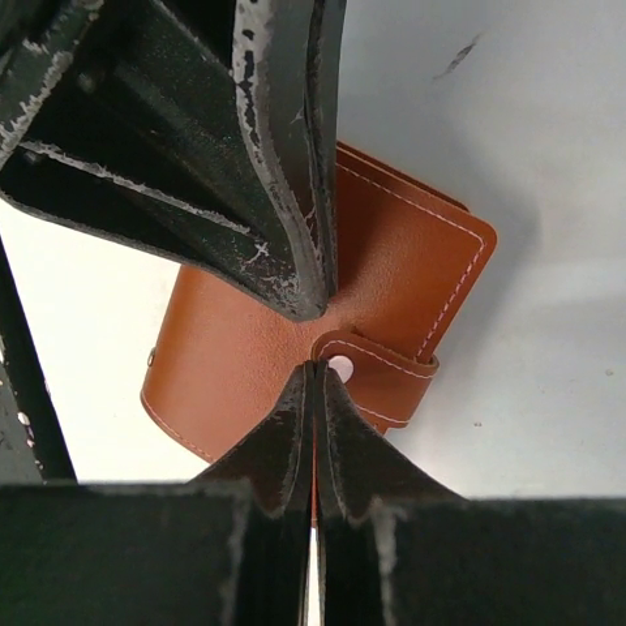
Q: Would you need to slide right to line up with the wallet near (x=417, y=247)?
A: yes
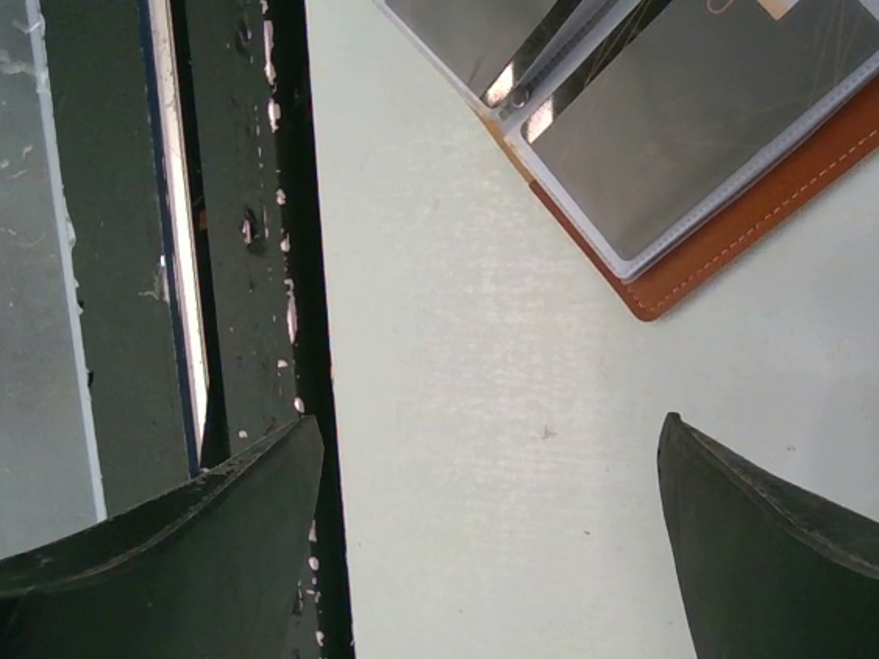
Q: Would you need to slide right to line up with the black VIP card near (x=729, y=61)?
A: yes
